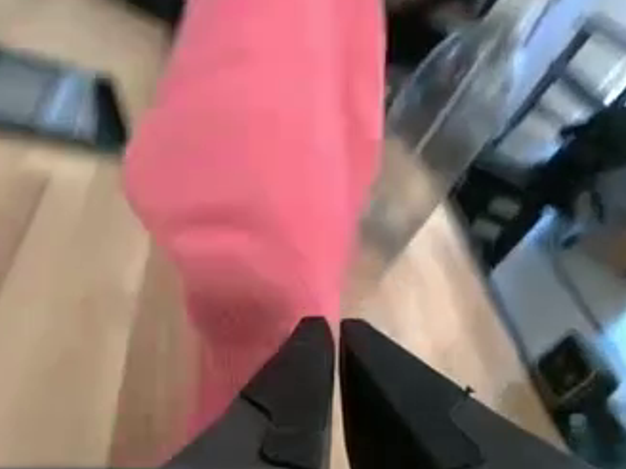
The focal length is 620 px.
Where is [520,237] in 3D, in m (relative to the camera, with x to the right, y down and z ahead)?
(0.291, 0.004, 0.890)

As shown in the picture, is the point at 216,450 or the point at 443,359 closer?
the point at 216,450

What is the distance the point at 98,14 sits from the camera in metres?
0.618

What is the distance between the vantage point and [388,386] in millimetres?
79

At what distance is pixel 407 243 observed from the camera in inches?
21.46

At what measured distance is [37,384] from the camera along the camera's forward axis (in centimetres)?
27.1

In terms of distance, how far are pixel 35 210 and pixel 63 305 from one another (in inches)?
2.97

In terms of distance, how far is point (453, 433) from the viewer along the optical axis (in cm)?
6.6

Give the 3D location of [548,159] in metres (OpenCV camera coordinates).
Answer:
(0.324, -0.104, 0.871)

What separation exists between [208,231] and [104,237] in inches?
9.82

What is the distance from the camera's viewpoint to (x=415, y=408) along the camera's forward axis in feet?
0.236

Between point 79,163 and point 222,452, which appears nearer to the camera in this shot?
point 222,452

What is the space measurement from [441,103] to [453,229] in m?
0.192

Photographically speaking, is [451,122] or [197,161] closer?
[197,161]

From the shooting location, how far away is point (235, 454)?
61 millimetres

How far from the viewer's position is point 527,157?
0.867 meters

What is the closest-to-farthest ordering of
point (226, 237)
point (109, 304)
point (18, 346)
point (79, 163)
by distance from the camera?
point (226, 237)
point (18, 346)
point (109, 304)
point (79, 163)

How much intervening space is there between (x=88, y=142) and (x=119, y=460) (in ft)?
0.819

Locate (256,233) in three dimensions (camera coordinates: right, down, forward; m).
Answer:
(-0.013, 0.000, 0.144)

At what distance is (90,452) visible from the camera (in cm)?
25.9

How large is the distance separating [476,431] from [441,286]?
0.478m

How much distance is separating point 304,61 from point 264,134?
0.077 feet

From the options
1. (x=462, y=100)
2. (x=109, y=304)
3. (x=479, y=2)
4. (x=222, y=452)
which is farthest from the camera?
(x=479, y=2)
